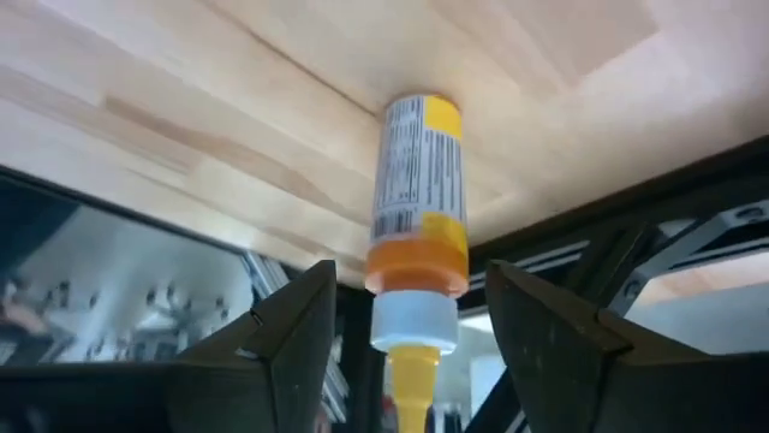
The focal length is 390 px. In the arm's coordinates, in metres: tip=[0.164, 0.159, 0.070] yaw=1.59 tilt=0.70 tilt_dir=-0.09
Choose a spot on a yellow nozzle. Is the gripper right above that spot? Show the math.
Yellow nozzle: at (415, 360)
Where the gripper would land: (432, 80)
Offset right in the image ~ 0.001 m
Offset up in the image ~ -0.016 m
Image right, in the arm's axes = (cos(yaw), sin(yaw)) = (cos(1.59), sin(1.59)) = (-0.019, 1.000)
Image up, in the arm's axes = (-sin(yaw), cos(yaw)) = (-1.000, -0.019)
Move = offset right * image right + offset up * image up = 0.001 * (-0.019, 1.000) + (-0.016) * (-1.000, -0.019) = (0.016, 0.001) m
Goal = tip + move = (0.164, 0.159) + (0.016, 0.001) = (0.180, 0.160) m
Distance to move = sqrt(0.016**2 + 0.001**2) = 0.016 m
Lined up (within 0.02 m)? 0.016 < 0.02, so yes
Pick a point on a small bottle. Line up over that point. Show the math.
Small bottle: at (417, 253)
Where the gripper would land: (432, 80)
Offset right in the image ~ -0.001 m
Offset up in the image ~ -0.008 m
Image right, in the arm's axes = (cos(yaw), sin(yaw)) = (cos(1.59), sin(1.59)) = (-0.019, 1.000)
Image up, in the arm's axes = (-sin(yaw), cos(yaw)) = (-1.000, -0.019)
Move = offset right * image right + offset up * image up = -0.001 * (-0.019, 1.000) + (-0.008) * (-1.000, -0.019) = (0.008, -0.001) m
Goal = tip + move = (0.164, 0.159) + (0.008, -0.001) = (0.172, 0.158) m
Distance to move = sqrt(0.008**2 + (-0.001)**2) = 0.008 m
Lined up already (within 0.02 m)? 0.008 < 0.02, so yes
